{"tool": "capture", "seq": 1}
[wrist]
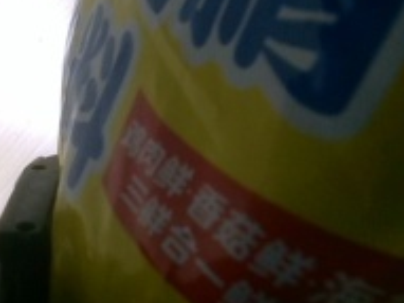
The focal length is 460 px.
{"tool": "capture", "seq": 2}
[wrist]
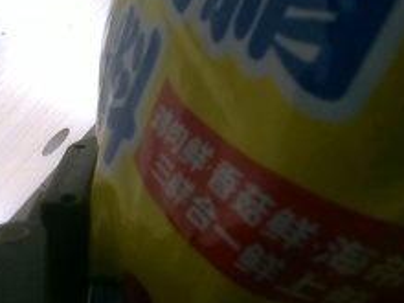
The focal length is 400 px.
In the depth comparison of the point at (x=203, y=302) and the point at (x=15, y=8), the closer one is the point at (x=203, y=302).
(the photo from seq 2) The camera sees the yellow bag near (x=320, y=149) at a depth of 49 mm.
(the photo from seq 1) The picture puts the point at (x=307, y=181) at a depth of 50 mm.
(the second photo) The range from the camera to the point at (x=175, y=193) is 61 mm.
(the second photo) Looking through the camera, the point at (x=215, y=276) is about 59 mm away.
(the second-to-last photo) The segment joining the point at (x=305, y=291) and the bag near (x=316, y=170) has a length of 14 mm.
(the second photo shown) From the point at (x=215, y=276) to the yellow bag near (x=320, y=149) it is 24 mm.
